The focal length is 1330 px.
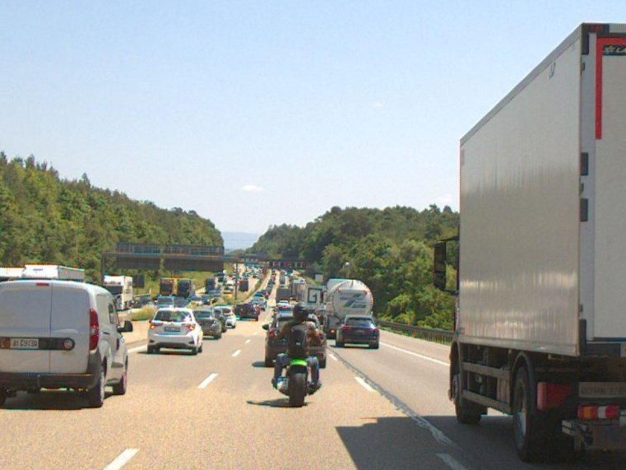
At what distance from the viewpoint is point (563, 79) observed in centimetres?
1232

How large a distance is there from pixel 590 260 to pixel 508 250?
4.00 m

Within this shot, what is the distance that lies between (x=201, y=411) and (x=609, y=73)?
10.3m

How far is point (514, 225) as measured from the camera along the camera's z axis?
14897mm

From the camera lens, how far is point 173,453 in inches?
557

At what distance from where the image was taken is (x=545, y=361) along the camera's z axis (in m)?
13.4

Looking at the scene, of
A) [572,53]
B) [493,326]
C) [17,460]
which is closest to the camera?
[572,53]

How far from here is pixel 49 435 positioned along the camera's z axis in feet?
52.7

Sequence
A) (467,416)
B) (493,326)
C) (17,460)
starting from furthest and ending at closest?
(467,416), (493,326), (17,460)

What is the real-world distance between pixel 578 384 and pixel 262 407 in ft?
28.4

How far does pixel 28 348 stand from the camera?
1955 cm

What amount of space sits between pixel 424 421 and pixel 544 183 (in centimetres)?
657

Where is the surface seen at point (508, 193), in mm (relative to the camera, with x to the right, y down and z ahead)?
(2257, -447, 15323)

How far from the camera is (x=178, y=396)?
23245 mm

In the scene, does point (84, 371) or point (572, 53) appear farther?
point (84, 371)

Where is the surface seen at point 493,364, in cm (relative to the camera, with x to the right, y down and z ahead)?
(231, 158, 1694)

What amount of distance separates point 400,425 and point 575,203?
22.8ft

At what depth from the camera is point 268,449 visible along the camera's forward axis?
1466 centimetres

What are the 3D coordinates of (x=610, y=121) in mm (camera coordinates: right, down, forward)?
(2454, -888, 10980)

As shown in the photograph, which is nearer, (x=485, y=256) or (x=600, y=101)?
(x=600, y=101)

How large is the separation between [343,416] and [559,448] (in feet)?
21.1

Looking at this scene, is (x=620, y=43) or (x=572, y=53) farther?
(x=572, y=53)

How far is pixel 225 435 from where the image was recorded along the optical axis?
1630 cm
